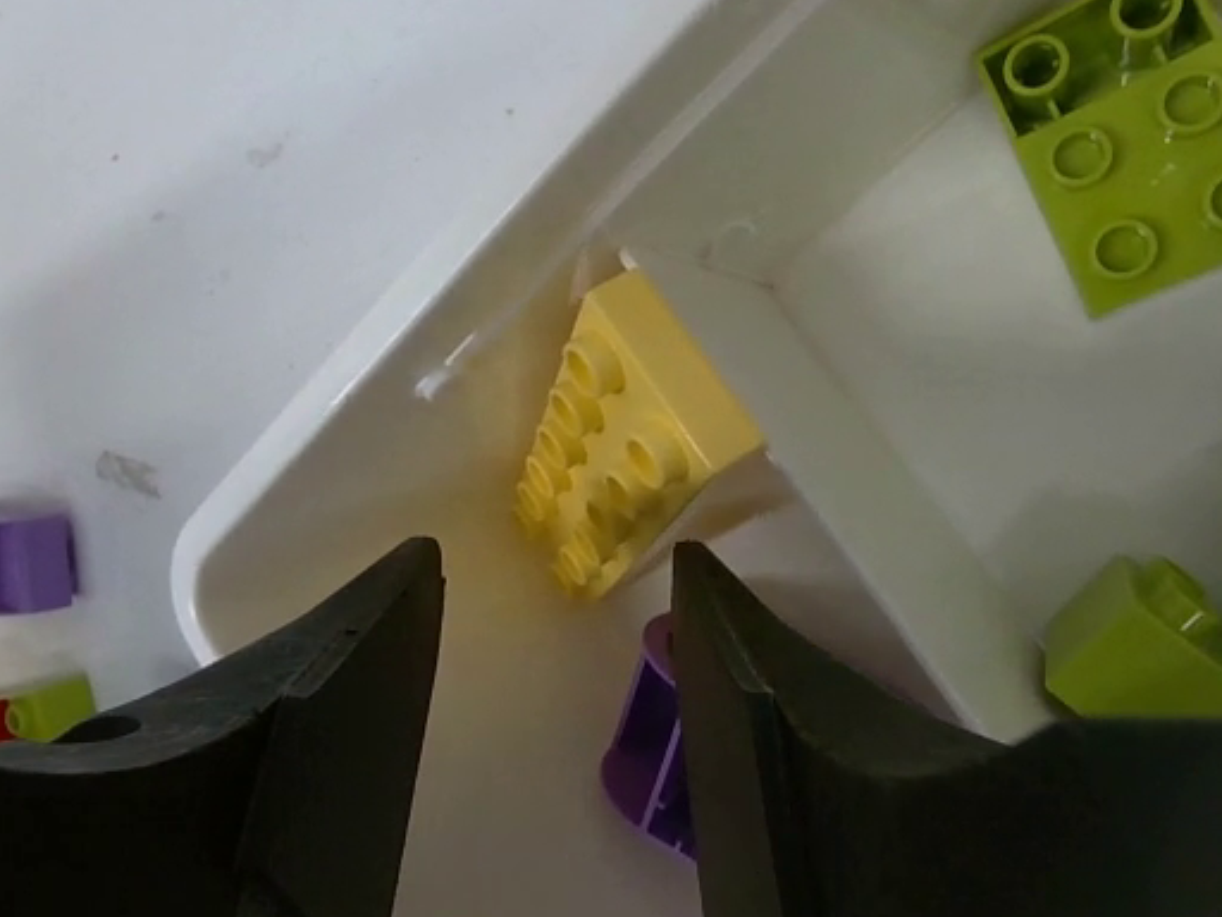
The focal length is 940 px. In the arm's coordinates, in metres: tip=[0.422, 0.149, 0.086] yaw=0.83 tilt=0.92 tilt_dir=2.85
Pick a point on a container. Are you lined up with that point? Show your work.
Container: pixel (810, 175)
Going straight down, the gripper lands at: (712, 513)
Offset right in the image ≈ 0.030 m
Offset up in the image ≈ 0.063 m
Image right, in the arm's axes = (cos(yaw), sin(yaw)) = (cos(0.83), sin(0.83)) = (0.675, 0.738)
Image up, in the arm's axes = (-sin(yaw), cos(yaw)) = (-0.738, 0.675)
Move = offset right · image right + offset up · image up = 0.030 · (0.675, 0.738) + 0.063 · (-0.738, 0.675) = (-0.026, 0.065) m
New position = tip + move = (0.422, 0.149) + (-0.026, 0.065) = (0.396, 0.214) m
Distance to move = √((-0.026)² + 0.065²) = 0.070 m
Lined up (within 0.02 m)? 0.070 ≥ 0.02, so no
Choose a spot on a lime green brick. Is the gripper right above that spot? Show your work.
Lime green brick: pixel (1153, 163)
Going straight down, the gripper lands at: (712, 513)
Offset right in the image ≈ 0.081 m
Offset up in the image ≈ 0.059 m
Image right, in the arm's axes = (cos(yaw), sin(yaw)) = (cos(0.83), sin(0.83)) = (0.675, 0.738)
Image up, in the arm's axes = (-sin(yaw), cos(yaw)) = (-0.738, 0.675)
Move = offset right · image right + offset up · image up = 0.081 · (0.675, 0.738) + 0.059 · (-0.738, 0.675) = (0.011, 0.100) m
New position = tip + move = (0.422, 0.149) + (0.011, 0.100) = (0.433, 0.249) m
Distance to move = √(0.011² + 0.100²) = 0.101 m
Lined up (within 0.02 m)? 0.101 ≥ 0.02, so no
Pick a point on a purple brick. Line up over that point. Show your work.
Purple brick: pixel (3, 557)
Going straight down, the gripper lands at: (712, 513)
Offset right in the image ≈ -0.240 m
Offset up in the image ≈ -0.030 m
Image right, in the arm's axes = (cos(yaw), sin(yaw)) = (cos(0.83), sin(0.83)) = (0.675, 0.738)
Image up, in the arm's axes = (-sin(yaw), cos(yaw)) = (-0.738, 0.675)
Move = offset right · image right + offset up · image up = -0.240 · (0.675, 0.738) + (-0.030) · (-0.738, 0.675) = (-0.140, -0.197) m
New position = tip + move = (0.422, 0.149) + (-0.140, -0.197) = (0.282, -0.048) m
Distance to move = √((-0.140)² + (-0.197)²) = 0.242 m
Lined up already (within 0.02 m)? 0.242 ≥ 0.02, so no
